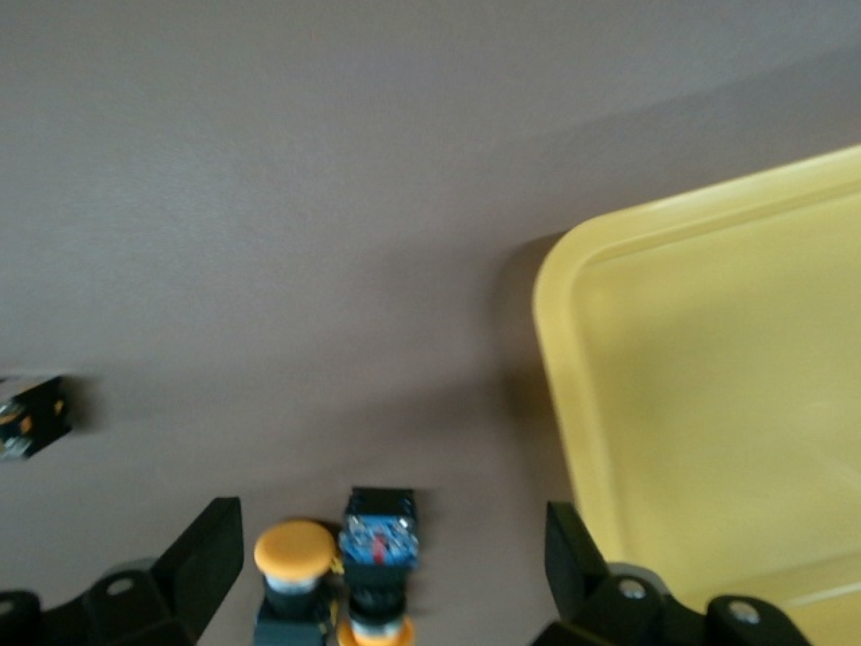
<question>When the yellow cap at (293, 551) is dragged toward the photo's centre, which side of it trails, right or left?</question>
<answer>left</answer>
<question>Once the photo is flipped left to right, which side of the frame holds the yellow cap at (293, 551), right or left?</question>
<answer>right</answer>
